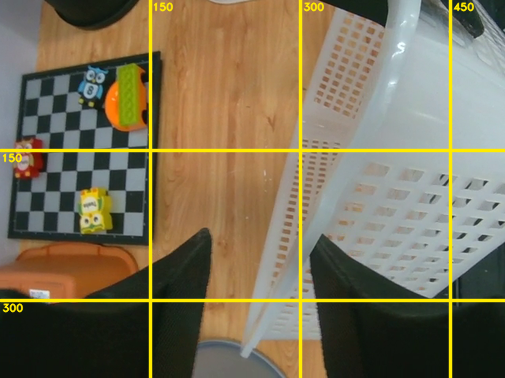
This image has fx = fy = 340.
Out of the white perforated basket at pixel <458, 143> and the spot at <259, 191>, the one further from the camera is the spot at <259, 191>.
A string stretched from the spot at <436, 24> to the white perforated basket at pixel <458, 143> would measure 41 millimeters.
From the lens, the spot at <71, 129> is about 609 millimeters away.
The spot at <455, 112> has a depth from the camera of 109 millimeters.
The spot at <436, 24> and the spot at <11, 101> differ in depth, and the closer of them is the spot at <436, 24>.
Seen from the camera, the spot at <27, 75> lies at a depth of 666 millimeters.
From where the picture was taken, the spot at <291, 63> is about 500 millimeters away.
